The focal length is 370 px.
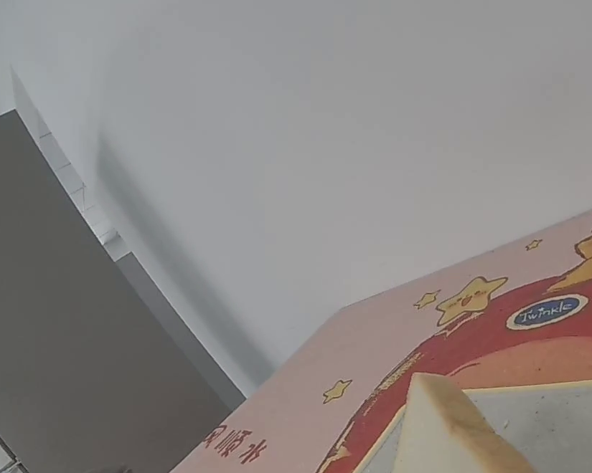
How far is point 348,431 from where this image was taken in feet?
0.90

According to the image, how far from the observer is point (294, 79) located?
51.0 centimetres

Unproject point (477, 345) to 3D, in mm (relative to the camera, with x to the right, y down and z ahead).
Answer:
(142, 83, 263)

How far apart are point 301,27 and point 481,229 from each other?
343 millimetres

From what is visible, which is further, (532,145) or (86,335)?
(86,335)

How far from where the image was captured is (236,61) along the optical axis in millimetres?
564

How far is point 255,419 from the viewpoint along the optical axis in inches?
17.29

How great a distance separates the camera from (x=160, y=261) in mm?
1196

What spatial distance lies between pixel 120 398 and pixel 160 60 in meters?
0.72

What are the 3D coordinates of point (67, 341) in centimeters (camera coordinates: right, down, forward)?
(-51.9, 22.3, 74.1)

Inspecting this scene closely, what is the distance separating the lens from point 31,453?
612 mm

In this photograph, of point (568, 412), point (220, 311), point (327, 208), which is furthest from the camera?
point (220, 311)

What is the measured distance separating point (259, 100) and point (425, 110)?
0.884 ft

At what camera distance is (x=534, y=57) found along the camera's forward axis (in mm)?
303

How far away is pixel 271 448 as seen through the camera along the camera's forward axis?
0.33 meters

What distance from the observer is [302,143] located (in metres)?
0.56

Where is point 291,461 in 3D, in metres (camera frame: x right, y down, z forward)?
(-0.005, 0.194, 0.285)

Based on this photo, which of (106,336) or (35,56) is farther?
(35,56)

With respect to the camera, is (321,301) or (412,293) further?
(321,301)

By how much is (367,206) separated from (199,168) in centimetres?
40.1

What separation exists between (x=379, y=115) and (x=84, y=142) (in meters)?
1.11

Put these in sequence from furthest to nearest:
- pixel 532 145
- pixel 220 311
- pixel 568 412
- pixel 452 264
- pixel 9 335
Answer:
pixel 220 311, pixel 9 335, pixel 452 264, pixel 532 145, pixel 568 412

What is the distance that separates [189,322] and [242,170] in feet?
2.61
